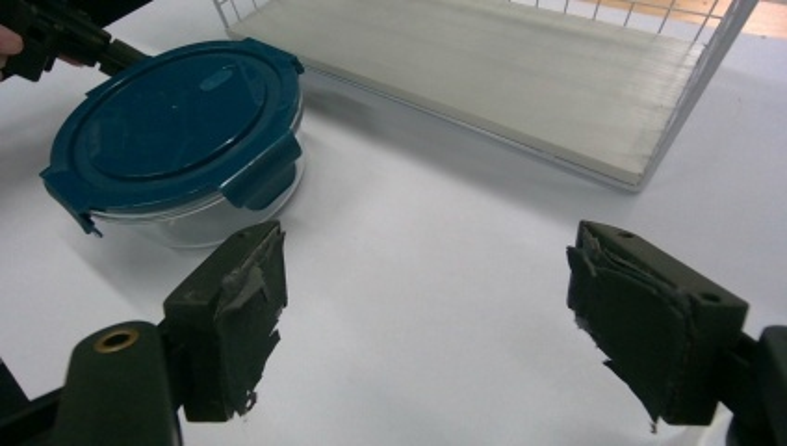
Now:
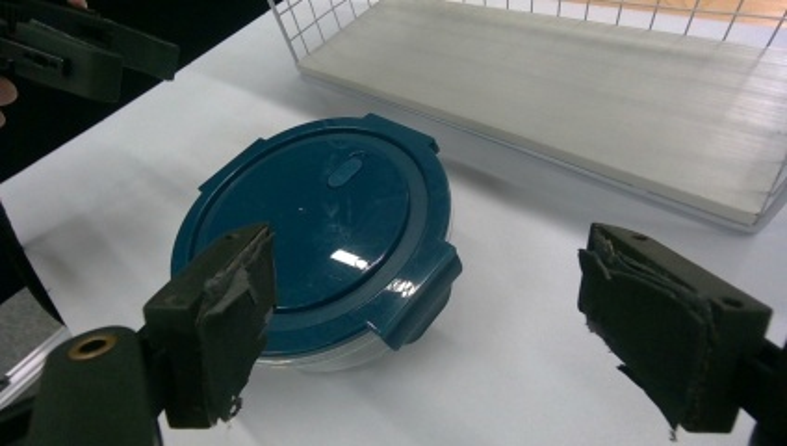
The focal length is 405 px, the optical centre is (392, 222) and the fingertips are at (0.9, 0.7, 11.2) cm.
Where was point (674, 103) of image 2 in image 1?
[581, 78]
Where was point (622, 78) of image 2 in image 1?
[538, 55]
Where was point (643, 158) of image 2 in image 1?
[552, 126]
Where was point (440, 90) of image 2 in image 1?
[369, 59]
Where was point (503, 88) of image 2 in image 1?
[429, 60]
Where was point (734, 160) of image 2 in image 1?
[625, 129]
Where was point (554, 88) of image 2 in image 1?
[476, 61]
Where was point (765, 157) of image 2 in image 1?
[650, 126]
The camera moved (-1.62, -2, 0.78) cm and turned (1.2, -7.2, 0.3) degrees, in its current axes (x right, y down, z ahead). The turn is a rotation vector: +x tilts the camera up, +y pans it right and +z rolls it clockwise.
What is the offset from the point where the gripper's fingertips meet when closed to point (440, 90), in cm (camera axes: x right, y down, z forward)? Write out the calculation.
In image 1: (369, 59)
Lens distortion: small
Without the rotation = (369, 59) rotated by (-1.2, 7.2, -0.3) degrees = (419, 69)
Disparity in x = 419 - 440 = -21 px
Pixels from centre = 419 - 392 = 27 px
Depth = (focal length × move right - pixels from centre × move ahead) / disparity = (405 × (-1.62) - 27 × 0.78) / (-21) = (-656.1 - 21.06) / (-21) = -677.16 / (-21) = 32.2 cm
Right of the camera = (x - centre x) × depth / focal length = (440 - 392) × 32.2 / 405 = 3.8 cm
Down from the camera = (y - centre y) × depth / focal length = (90 - 222) × 32.2 / 405 = -10.5 cm
From the fingertips = (right, down, depth) - fingertips = (3.8, -10.5, 32.2) - (0.9, 0.7, 11.2) = (2.9, -11.2, 21.0) cm
Between the fingers? no
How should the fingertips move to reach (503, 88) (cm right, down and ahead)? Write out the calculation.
In image 1: (429, 60)
Lens distortion: small
Without the rotation = (429, 60) rotated by (-1.2, 7.2, -0.3) degrees = (480, 66)
Disparity in x = 480 - 503 = -23 px
Pixels from centre = 480 - 392 = 88 px
Depth = (focal length × move right - pixels from centre × move ahead) / disparity = (405 × (-1.62) - 88 × 0.78) / (-23) = (-656.1 - 68.64) / (-23) = -724.74 / (-23) = 31.5 cm
Right of the camera = (x - centre x) × depth / focal length = (503 - 392) × 31.5 / 405 = 8.6 cm
Down from the camera = (y - centre y) × depth / focal length = (88 - 222) × 31.5 / 405 = -10.4 cm
From the fingertips = (right, down, depth) - fingertips = (8.6, -10.4, 31.5) - (0.9, 0.7, 11.2) = (7.7, -11.1, 20.3) cm
Between the fingers? no
